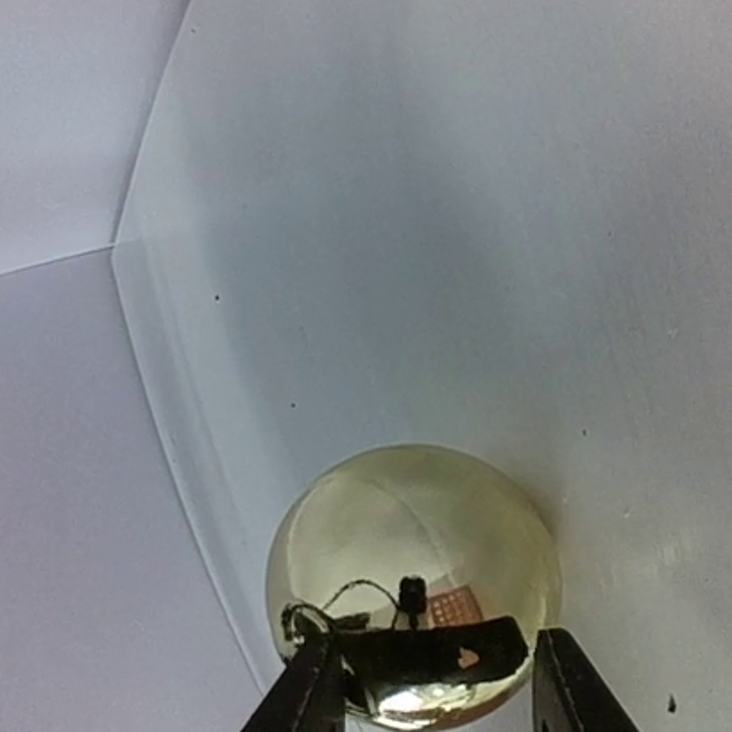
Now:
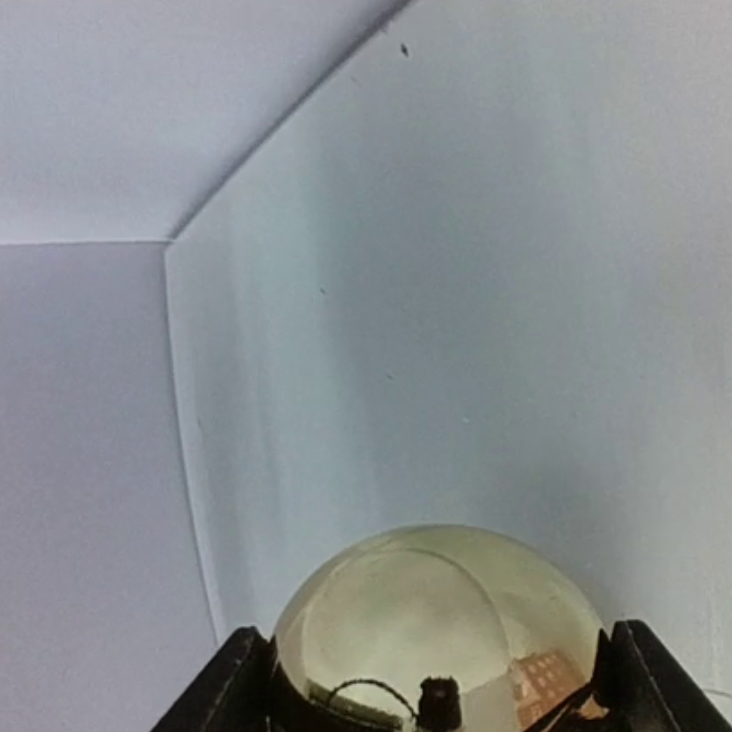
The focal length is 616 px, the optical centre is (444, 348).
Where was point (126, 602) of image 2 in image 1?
[141, 630]
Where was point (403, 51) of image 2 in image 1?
out of view
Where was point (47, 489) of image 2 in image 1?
[38, 531]
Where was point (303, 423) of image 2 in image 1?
[238, 446]
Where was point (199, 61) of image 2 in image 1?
[35, 56]
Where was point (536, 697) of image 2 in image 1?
moved
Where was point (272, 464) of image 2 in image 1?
[229, 488]
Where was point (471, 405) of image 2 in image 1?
[371, 444]
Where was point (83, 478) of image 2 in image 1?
[72, 513]
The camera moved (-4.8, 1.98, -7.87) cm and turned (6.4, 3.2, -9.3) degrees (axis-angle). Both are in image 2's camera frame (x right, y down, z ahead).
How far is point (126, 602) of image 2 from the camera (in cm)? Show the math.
Same point in image 1: (141, 630)
Lens distortion: too large to triangulate
Depth by eye ≈ 57.5 cm
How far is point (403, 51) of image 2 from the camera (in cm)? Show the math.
Same point in image 1: out of view, so can't triangulate
Depth by eye ≈ 27.3 cm
